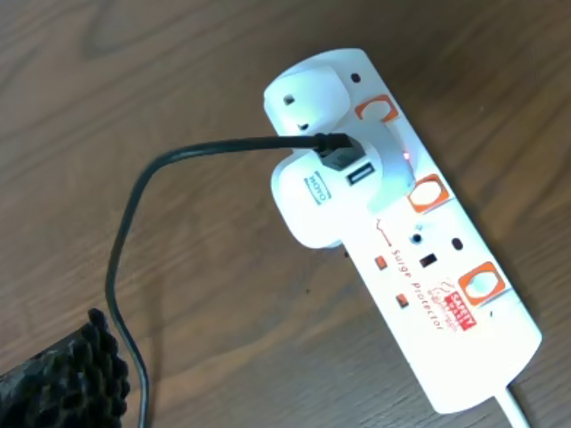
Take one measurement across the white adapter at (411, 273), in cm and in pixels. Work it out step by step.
True size ≈ 20.4 cm
Endpoints: (285, 73), (489, 396)
Size in the image = √((489 − 285)² + (396 − 73)²) = 382 px
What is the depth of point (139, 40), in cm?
34.2
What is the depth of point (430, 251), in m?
0.247
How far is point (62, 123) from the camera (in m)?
0.345
